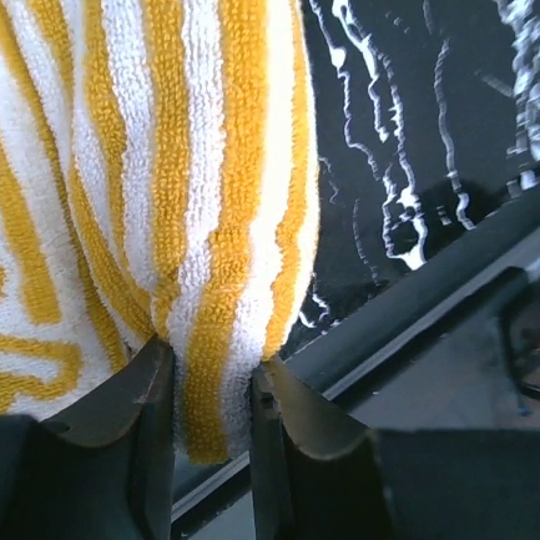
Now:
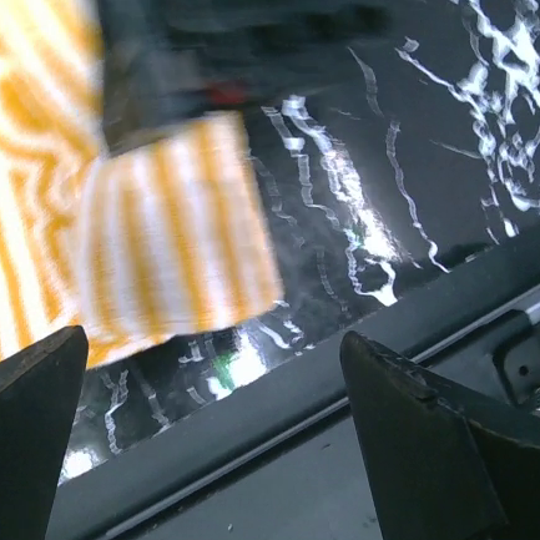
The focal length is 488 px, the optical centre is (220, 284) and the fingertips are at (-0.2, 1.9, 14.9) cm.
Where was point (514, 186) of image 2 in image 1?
[535, 132]
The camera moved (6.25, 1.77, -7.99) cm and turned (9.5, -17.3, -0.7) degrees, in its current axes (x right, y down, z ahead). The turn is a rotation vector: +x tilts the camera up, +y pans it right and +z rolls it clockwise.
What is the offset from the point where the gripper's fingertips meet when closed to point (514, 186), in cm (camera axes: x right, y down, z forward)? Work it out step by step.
Same point in image 1: (535, 132)
Lens distortion: small
With the camera's turn undone = (535, 132) rotated by (-9.5, 17.3, 0.7) degrees = (783, 192)
Parallax in x = 783 - 514 = 269 px
Pixels from centre = 783 - 220 = 563 px
Depth = (focal length * move right - pixels from centre * move ahead) / parallax = (488 * 6.25 - 563 * (-7.99)) / 269 = (3050 - (-4498.37)) / 269 = 7548.37 / 269 = 28.1 cm
Right of the camera: about 17.2 cm
Down from the camera: about -5.7 cm
From the fingertips = (right, down, depth) - fingertips = (17.2, -5.7, 28.1) - (-0.2, 1.9, 14.9) = (17.4, -7.6, 13.2) cm
Would closing now pinch that exact spot? no
